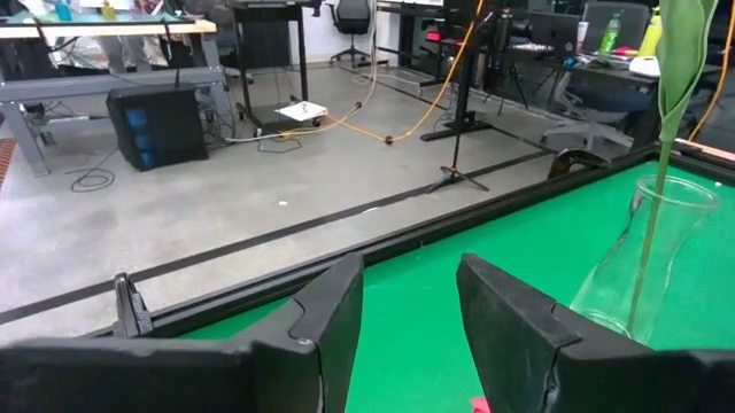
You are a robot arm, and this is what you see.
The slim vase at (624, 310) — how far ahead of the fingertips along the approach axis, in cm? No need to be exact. around 15 cm
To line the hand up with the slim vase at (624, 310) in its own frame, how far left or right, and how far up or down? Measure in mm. right: 188 mm; down: 118 mm
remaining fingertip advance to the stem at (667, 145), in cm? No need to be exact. around 12 cm
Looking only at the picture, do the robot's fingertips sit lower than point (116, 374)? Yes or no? no
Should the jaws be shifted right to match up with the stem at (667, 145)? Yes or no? yes
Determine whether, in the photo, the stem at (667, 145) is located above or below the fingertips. above
